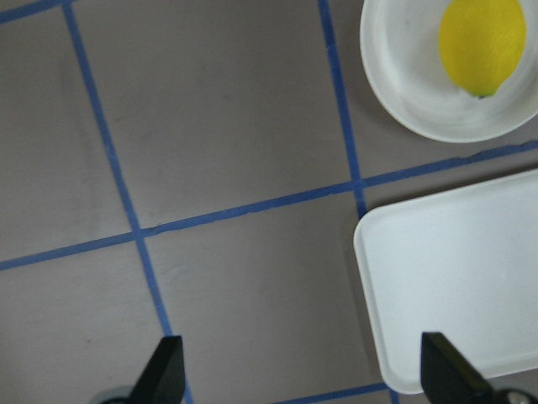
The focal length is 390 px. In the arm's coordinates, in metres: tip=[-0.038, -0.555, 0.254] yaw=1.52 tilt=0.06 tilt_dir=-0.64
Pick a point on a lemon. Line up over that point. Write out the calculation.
Lemon: at (481, 42)
Spot straight below the gripper: (290, 218)
Error right in the image ~ 0.153 m
Error up in the image ~ 0.154 m
Image right, in the arm's axes = (cos(yaw), sin(yaw)) = (cos(1.52), sin(1.52)) = (0.051, 0.999)
Image up, in the arm's axes = (-sin(yaw), cos(yaw)) = (-0.999, 0.051)
Move = error right * image right + error up * image up = 0.153 * (0.051, 0.999) + 0.154 * (-0.999, 0.051) = (-0.146, 0.161) m
New position = tip + move = (-0.038, -0.555) + (-0.146, 0.161) = (-0.184, -0.394) m
Distance to move = sqrt((-0.146)**2 + 0.161**2) = 0.217 m
Lined up before moving (within 0.02 m)? 0.217 >= 0.02, so no
